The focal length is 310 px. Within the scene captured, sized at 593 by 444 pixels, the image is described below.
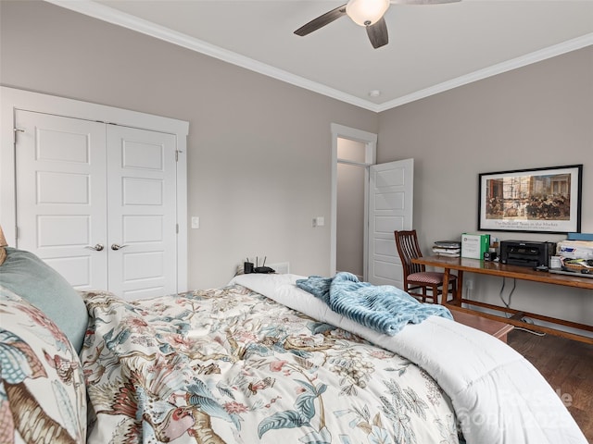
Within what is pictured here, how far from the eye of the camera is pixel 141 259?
2912 millimetres

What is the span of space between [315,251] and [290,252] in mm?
427

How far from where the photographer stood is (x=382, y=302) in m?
1.41

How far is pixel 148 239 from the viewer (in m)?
2.95

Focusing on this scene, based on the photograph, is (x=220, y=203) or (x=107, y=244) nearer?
(x=107, y=244)

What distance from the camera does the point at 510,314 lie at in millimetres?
3541

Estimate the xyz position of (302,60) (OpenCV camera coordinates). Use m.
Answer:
(0.07, -1.86, 3.51)

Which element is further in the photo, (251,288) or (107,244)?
(107,244)

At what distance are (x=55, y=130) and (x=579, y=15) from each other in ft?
15.0

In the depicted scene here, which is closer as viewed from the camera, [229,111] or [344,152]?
[229,111]

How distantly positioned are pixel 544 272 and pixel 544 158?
4.28 feet

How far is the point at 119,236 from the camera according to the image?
278cm

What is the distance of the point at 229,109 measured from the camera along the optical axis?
3.45 meters

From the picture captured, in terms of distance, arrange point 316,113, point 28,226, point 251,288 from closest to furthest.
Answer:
point 251,288 → point 28,226 → point 316,113

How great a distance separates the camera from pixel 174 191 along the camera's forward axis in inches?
121

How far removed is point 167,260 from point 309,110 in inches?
103

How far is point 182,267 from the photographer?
312 centimetres

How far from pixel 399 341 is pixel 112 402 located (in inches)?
35.4

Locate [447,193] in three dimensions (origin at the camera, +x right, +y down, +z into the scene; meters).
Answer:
(2.02, -0.38, 4.11)

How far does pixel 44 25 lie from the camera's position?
2443 millimetres

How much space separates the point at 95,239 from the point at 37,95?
1208 mm

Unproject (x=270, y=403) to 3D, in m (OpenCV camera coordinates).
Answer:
(-0.07, 0.48, 0.81)

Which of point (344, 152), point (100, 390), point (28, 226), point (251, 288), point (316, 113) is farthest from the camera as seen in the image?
point (344, 152)
